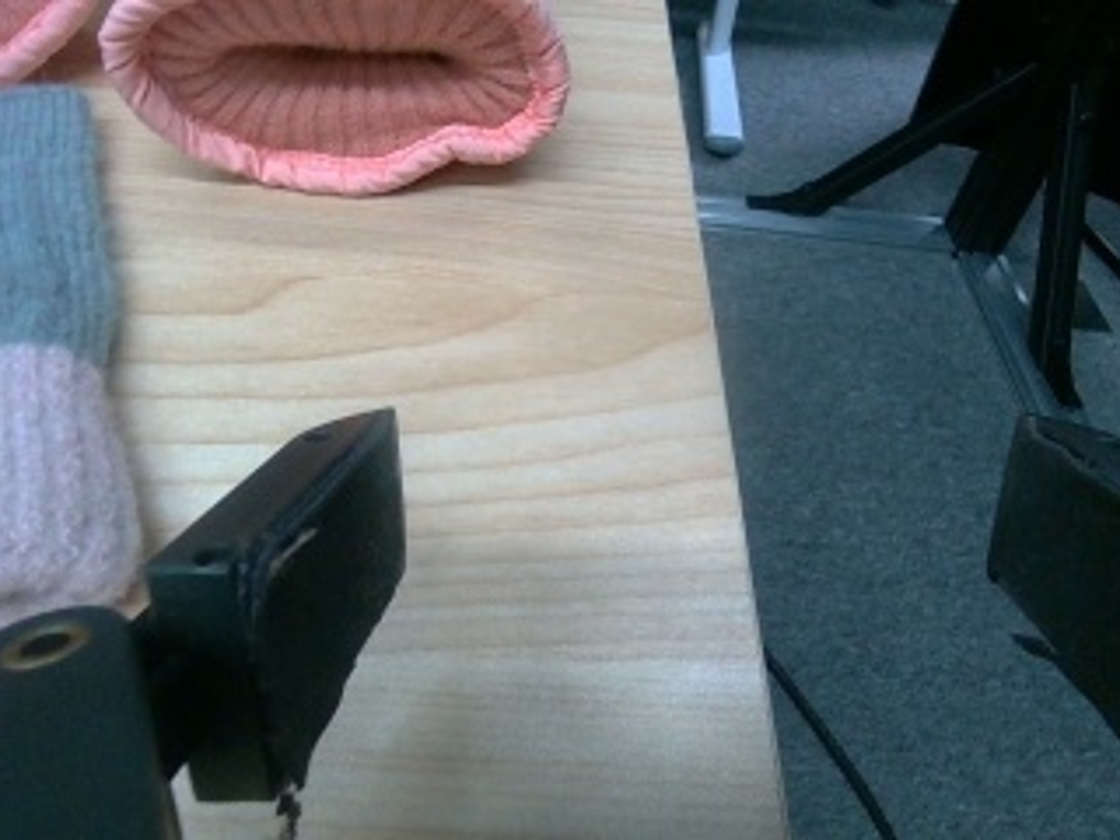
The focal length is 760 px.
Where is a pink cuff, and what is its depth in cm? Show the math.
Pixel: (337, 96)
Edges: (127, 98), (565, 98)
Apparent size = 565 − 127 = 438 px
Physical size ≈ 9.5 cm
Distance from the camera = focal length × physical size ÷ apparent size = 760 × 9.5 ÷ 438 = 16.5 cm
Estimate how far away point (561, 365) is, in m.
0.158
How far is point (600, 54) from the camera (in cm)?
25.2
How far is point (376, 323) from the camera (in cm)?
16.0
